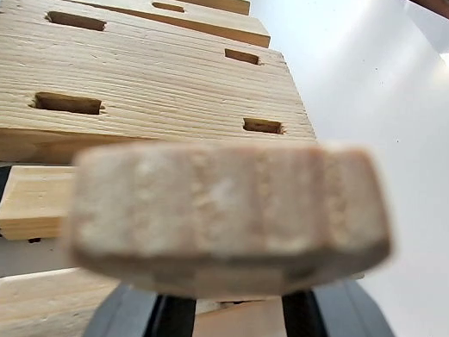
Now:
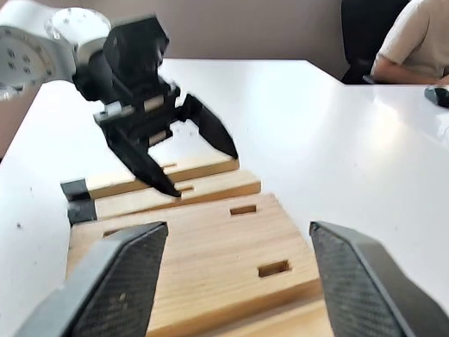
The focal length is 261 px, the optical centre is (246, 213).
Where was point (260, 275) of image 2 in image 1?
[246, 127]
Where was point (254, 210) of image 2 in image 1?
[255, 62]
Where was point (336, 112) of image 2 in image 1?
[371, 11]
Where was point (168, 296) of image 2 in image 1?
[124, 108]
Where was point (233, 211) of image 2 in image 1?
[228, 53]
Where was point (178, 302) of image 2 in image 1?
[136, 118]
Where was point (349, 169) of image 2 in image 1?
[368, 71]
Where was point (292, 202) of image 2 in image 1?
[298, 80]
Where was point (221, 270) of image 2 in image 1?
[199, 105]
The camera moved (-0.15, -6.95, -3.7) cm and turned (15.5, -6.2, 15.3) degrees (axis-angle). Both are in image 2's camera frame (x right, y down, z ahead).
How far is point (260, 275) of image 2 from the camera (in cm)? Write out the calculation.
Match in image 1: (246, 127)
Lens distortion: small
Corrected for the turn = (246, 127) rotated by (-15.5, 6.2, -15.3) degrees = (261, 199)
Disparity in y = 199 - 275 = -76 px
Pixels from centre = 199 - 213 = -14 px
Depth = (focal length · move down - pixels from centre · move ahead) / disparity = (261 · (-6.95) - (-14) · (-3.7)) / (-76) = (-1813.95 - 51.8) / (-76) = -1865.75 / (-76) = 24.5 cm
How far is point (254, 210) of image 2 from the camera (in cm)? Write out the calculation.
Match in image 1: (255, 62)
Lens distortion: small
Corrected for the turn = (255, 62) rotated by (-15.5, 6.2, -15.3) degrees = (253, 143)
Disparity in y = 143 - 210 = -67 px
Pixels from centre = 143 - 213 = -70 px
Depth = (focal length · move down - pixels from centre · move ahead) / disparity = (261 · (-6.95) - (-70) · (-3.7)) / (-67) = (-1813.95 - 259) / (-67) = -2072.95 / (-67) = 30.9 cm
